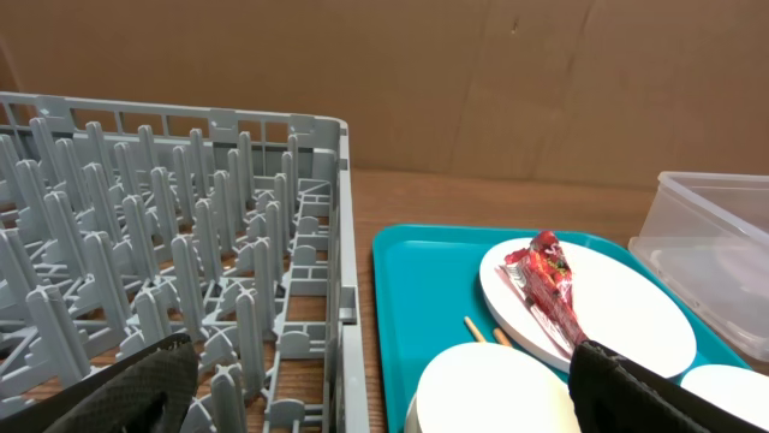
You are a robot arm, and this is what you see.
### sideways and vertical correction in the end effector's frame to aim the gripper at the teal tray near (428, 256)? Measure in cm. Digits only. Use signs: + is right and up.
[+4.6, -15.3]

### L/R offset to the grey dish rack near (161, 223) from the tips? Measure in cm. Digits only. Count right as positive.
-20.6

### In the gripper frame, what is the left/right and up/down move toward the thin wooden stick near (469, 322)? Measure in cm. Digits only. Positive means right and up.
[+7.3, -15.9]

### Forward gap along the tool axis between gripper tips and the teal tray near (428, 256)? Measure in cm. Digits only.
29.3

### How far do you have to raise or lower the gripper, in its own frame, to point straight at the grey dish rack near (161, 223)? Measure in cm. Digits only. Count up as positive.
-8.9

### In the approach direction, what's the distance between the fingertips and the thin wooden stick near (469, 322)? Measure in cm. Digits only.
19.4

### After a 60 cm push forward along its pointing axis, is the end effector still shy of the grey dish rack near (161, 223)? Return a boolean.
False

